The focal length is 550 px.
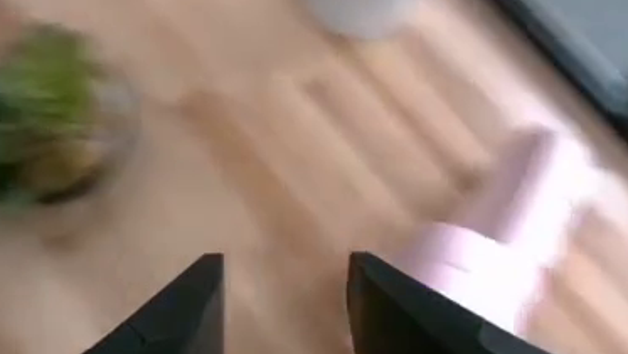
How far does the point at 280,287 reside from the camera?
0.375m

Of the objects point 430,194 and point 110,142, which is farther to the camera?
point 430,194

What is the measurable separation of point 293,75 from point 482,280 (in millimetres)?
214

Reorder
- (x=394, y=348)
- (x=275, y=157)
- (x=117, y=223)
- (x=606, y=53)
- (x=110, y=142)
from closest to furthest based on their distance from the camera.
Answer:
(x=394, y=348) → (x=110, y=142) → (x=117, y=223) → (x=275, y=157) → (x=606, y=53)

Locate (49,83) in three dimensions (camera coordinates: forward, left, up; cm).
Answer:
(30.0, 15.4, 5.5)

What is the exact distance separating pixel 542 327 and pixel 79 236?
332 mm

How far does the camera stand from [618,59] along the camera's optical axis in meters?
0.510

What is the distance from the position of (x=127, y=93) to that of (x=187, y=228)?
11.3 cm

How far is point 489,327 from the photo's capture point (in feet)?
0.252

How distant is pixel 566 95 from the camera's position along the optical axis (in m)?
0.488

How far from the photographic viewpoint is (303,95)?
1.409 ft

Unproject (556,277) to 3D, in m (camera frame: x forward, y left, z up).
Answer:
(0.429, -0.177, -0.074)

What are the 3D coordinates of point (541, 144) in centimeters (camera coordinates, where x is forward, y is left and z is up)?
(35.2, -13.6, 2.0)

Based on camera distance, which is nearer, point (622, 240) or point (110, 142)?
point (110, 142)

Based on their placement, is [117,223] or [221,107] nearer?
[117,223]

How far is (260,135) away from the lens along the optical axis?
410 mm

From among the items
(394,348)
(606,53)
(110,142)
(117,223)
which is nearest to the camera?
(394,348)

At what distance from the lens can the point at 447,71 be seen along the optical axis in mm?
468

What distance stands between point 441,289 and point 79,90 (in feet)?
0.763

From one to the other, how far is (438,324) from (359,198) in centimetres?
33.7

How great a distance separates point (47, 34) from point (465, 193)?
31.5 centimetres

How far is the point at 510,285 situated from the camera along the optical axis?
1.007ft

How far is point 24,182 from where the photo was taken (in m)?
0.277
